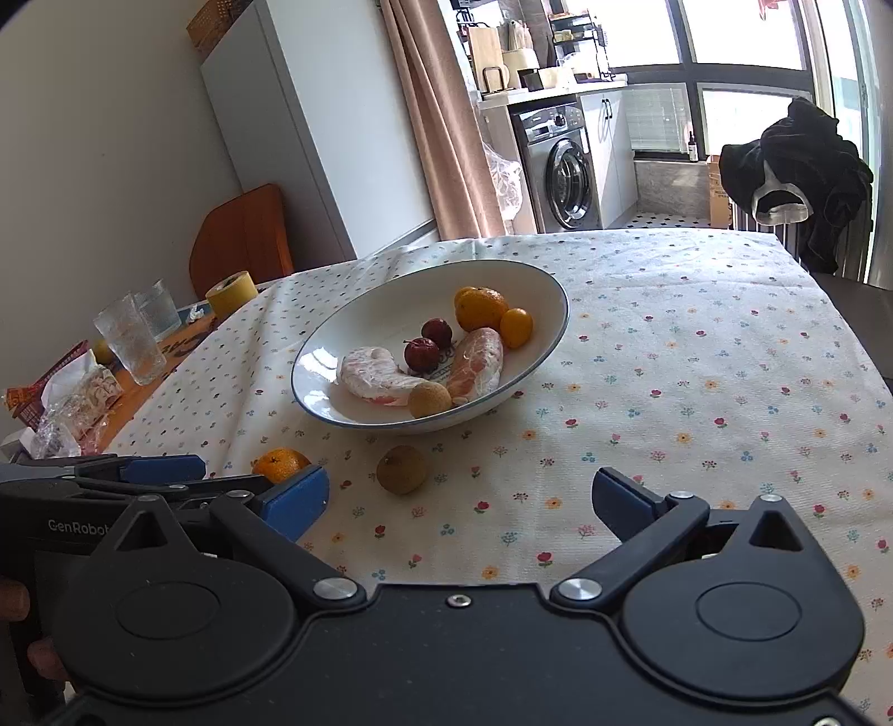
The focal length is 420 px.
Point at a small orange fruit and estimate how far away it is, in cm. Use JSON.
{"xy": [516, 326], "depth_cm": 29.3}
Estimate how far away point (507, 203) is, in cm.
148.8
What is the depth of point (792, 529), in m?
0.061
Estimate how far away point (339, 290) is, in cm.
51.8
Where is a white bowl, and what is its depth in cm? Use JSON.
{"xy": [385, 316], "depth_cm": 36.7}
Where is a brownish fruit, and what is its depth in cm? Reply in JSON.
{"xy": [401, 469], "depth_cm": 21.8}
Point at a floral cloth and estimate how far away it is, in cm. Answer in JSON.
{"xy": [705, 369], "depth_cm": 23.7}
